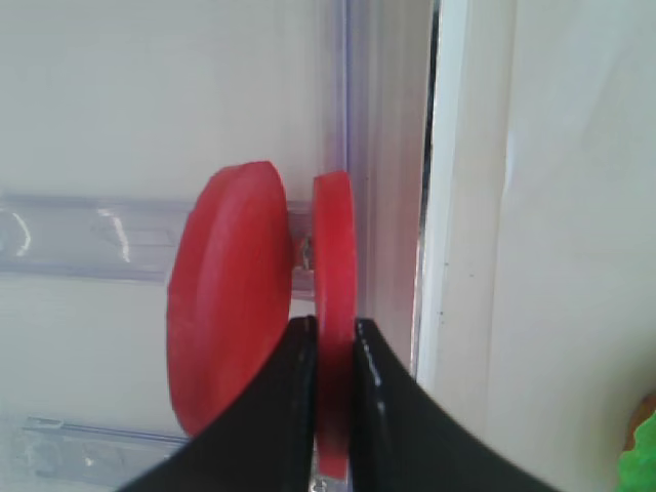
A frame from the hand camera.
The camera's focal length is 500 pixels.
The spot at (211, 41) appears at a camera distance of 17 cm.
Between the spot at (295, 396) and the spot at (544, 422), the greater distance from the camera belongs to the spot at (544, 422).
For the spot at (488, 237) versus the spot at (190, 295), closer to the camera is the spot at (190, 295).
